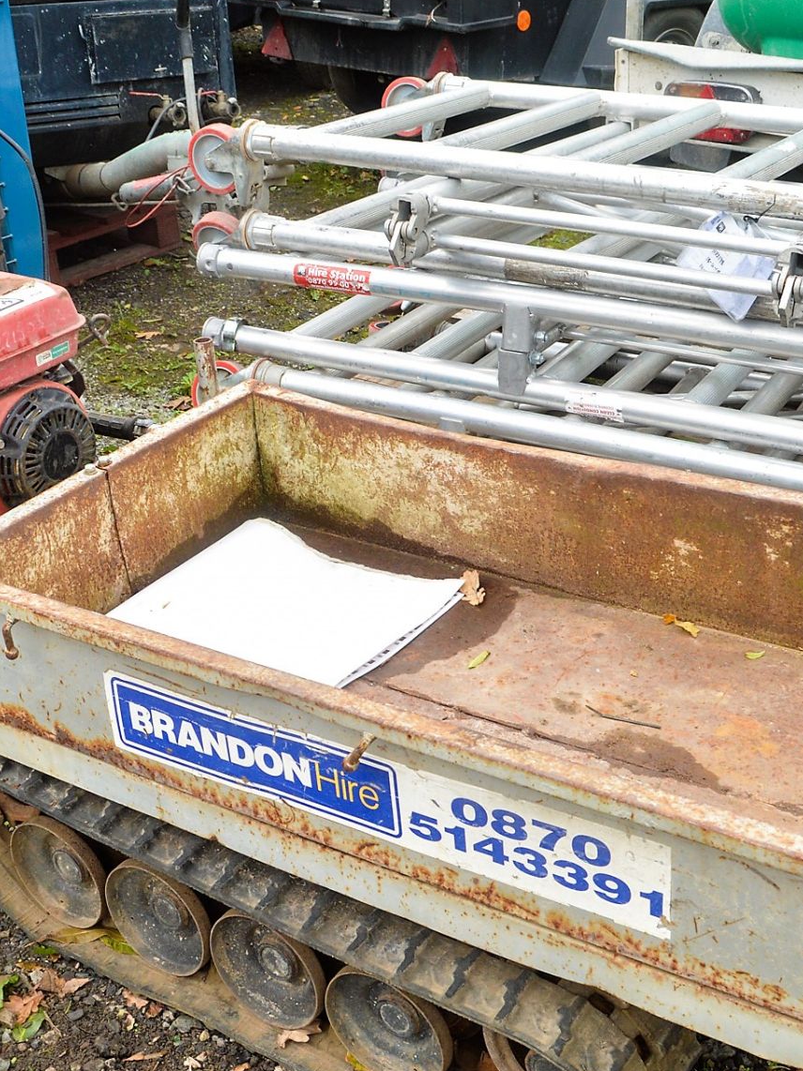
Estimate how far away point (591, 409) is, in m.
3.561
